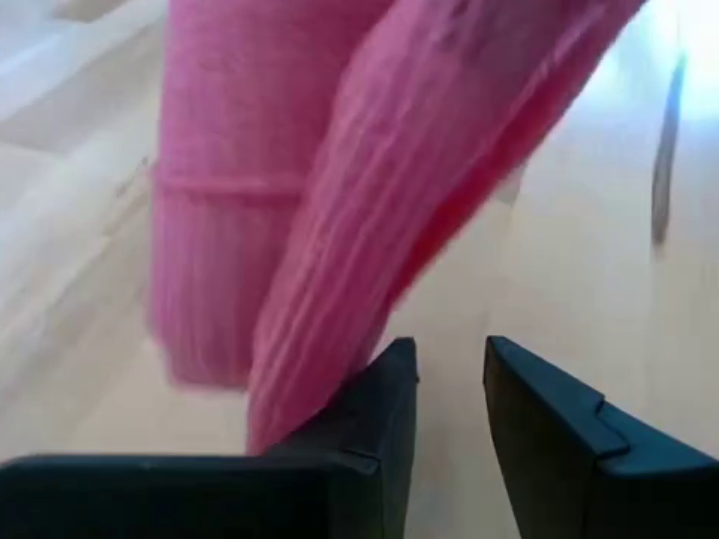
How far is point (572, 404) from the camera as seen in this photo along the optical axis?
67mm

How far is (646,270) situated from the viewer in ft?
0.456

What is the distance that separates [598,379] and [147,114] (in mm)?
206

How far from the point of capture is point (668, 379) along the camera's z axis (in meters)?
0.117

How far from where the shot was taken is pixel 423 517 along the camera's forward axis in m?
0.103

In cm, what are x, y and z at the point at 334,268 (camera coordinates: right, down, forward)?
(-0.3, 0.0, 7.0)

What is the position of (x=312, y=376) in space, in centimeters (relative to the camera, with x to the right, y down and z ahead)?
(-0.7, 1.7, 7.5)

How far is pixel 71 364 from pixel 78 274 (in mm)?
34

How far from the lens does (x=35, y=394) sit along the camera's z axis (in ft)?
0.434

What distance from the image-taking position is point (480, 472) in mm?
108

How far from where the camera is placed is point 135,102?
22.5 cm

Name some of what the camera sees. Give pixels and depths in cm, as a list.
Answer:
- bandage (313, 195): 7.0 cm

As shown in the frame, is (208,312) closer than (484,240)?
Yes

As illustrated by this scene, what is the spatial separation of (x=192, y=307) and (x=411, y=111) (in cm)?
4.8

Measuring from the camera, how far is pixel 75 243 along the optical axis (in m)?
0.169

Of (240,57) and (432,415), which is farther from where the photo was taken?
(432,415)

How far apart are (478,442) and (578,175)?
0.346ft

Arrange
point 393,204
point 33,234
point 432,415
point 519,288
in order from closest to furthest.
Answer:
point 393,204 < point 432,415 < point 519,288 < point 33,234
